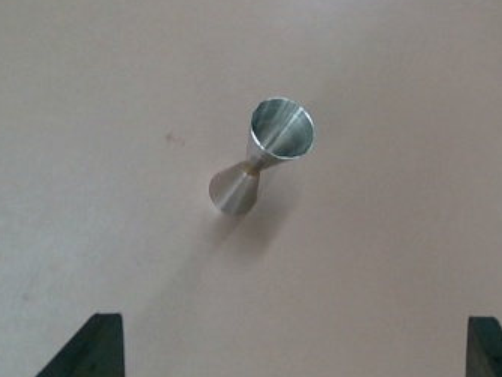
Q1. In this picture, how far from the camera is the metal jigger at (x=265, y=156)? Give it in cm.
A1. about 39.3 cm

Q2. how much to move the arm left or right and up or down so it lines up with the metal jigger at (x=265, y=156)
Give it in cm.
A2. left 3.7 cm; up 0.8 cm

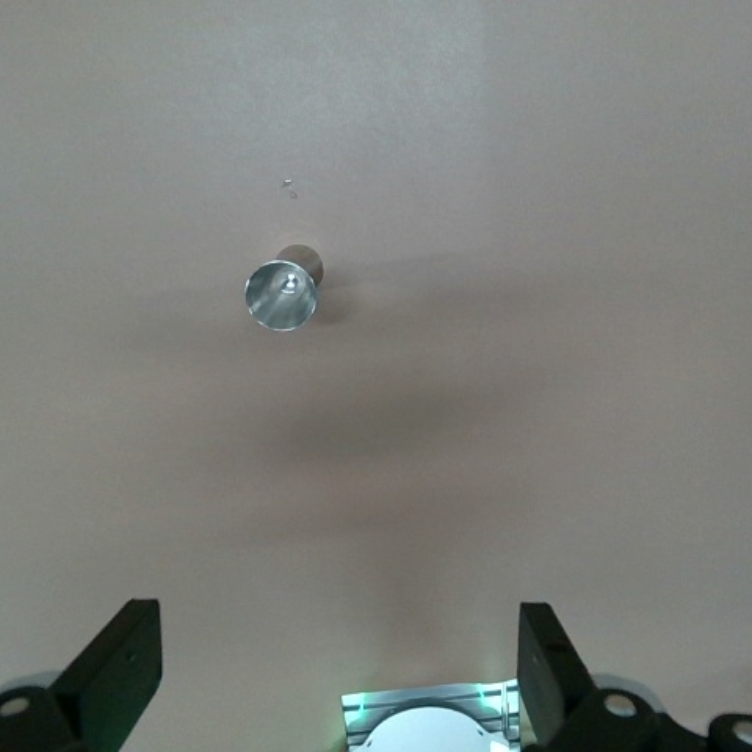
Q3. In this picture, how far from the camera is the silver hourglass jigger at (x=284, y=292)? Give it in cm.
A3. about 40.8 cm

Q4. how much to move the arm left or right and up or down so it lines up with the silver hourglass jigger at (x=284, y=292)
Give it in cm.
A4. left 5.5 cm; up 10.1 cm

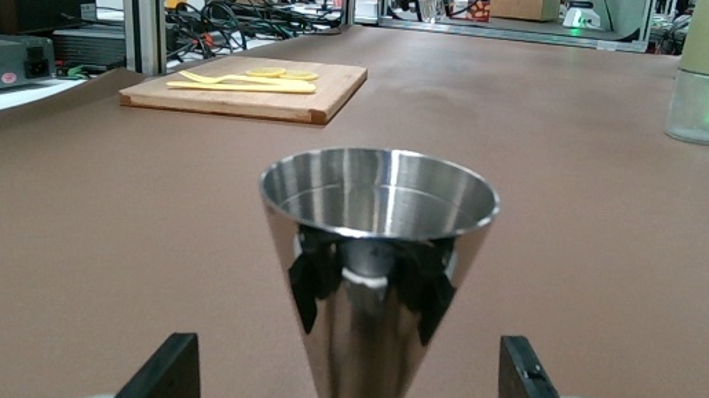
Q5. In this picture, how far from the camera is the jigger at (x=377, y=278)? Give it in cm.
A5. about 9.1 cm

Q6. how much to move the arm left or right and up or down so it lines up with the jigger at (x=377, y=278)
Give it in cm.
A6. right 0.9 cm; up 4.6 cm

